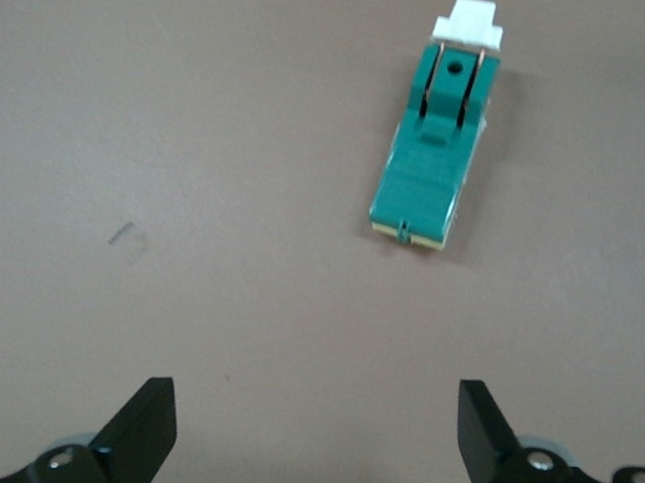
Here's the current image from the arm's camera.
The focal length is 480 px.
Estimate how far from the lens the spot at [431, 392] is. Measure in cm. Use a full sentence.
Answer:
The spot at [431, 392] appears at a camera distance of 26.2 cm.
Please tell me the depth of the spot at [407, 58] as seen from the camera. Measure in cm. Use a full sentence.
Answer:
The spot at [407, 58] has a depth from the camera of 31.8 cm.
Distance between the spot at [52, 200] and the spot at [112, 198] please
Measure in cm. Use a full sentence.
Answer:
The segment joining the spot at [52, 200] and the spot at [112, 198] has a length of 4.5 cm.
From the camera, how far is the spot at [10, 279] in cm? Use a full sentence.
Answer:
The estimated depth of the spot at [10, 279] from the camera is 32.8 cm.
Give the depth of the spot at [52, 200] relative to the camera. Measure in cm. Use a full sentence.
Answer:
The z-distance from the camera to the spot at [52, 200] is 33.8 cm.
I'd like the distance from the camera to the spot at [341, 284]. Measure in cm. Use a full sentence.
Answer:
The image puts the spot at [341, 284] at a depth of 28.6 cm.
